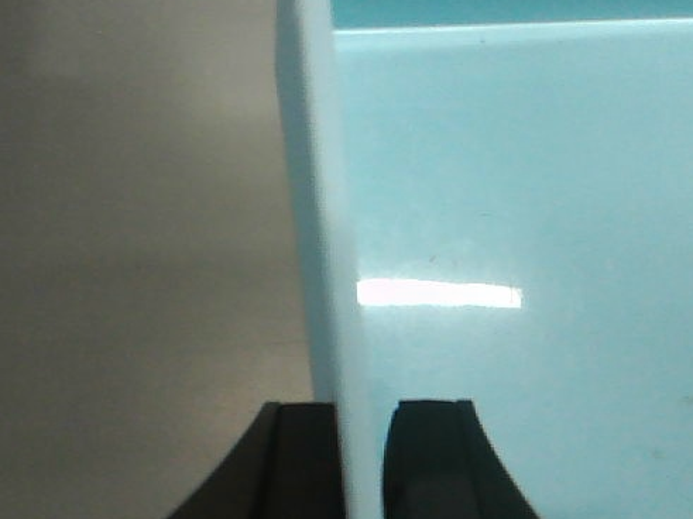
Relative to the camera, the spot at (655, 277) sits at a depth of 0.20 m.
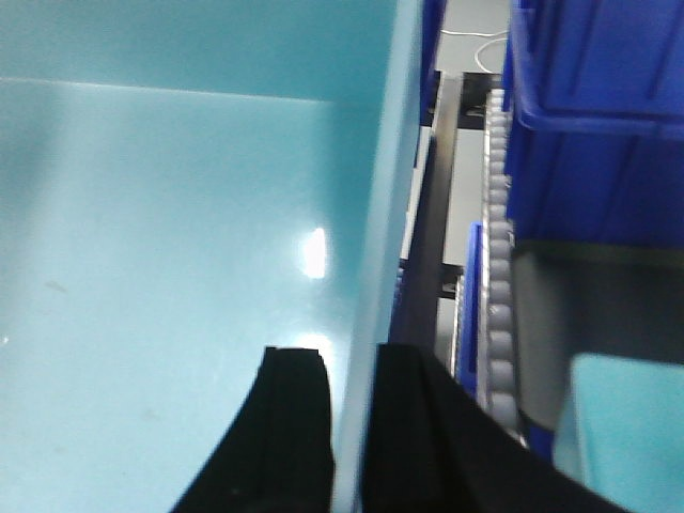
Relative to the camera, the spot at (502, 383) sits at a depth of 0.50 m.
